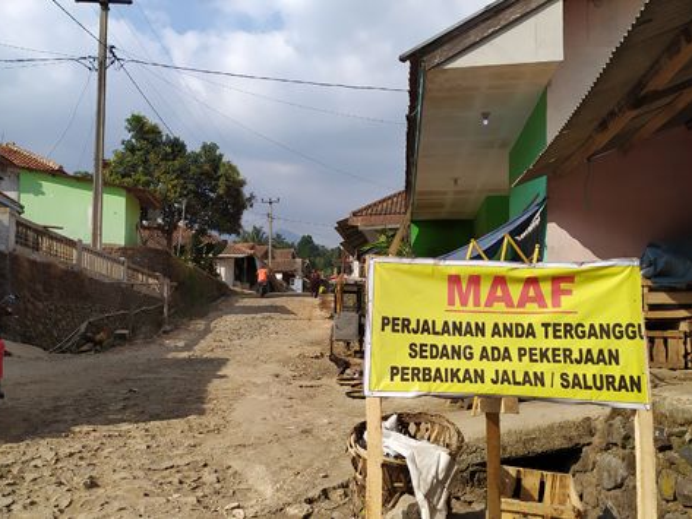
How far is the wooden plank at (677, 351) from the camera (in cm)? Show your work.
Edges: (676, 338), (676, 369)
Physical size ≈ 29.7 cm
Size in pixels = 369 - 338 = 31 px
Focal length ≈ 700 px
Distance from the camera = focal length · physical size / size in pixels = 700 · 29.7 / 31 = 670.6 cm
